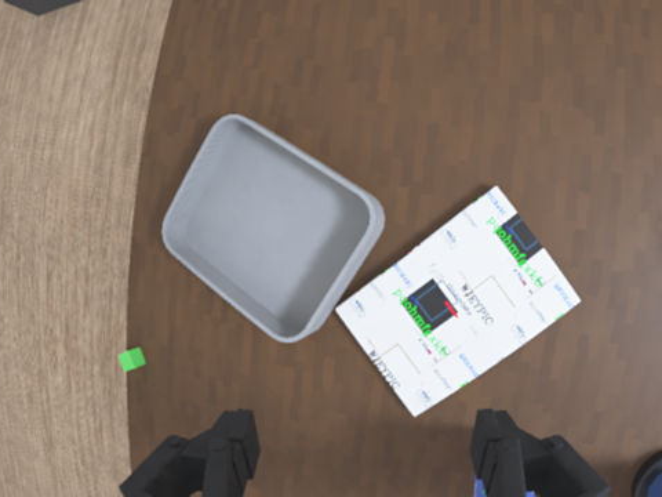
farther from camera (the book at x=458, y=303 vs the tray at x=271, y=228): The tray.
the cube at x=131, y=359 distance from viewpoint: 21.2 inches.
viewer distance to the point at x=305, y=199: 18.7 inches.
sensor-to-point at x=42, y=318 distance: 60.8 inches.
depth to the point at x=448, y=374: 16.5 inches.
the point at x=497, y=6 vs the point at x=51, y=289 nearer: The point at x=497, y=6.
camera-to-point at x=330, y=254 distance: 18.4 inches.
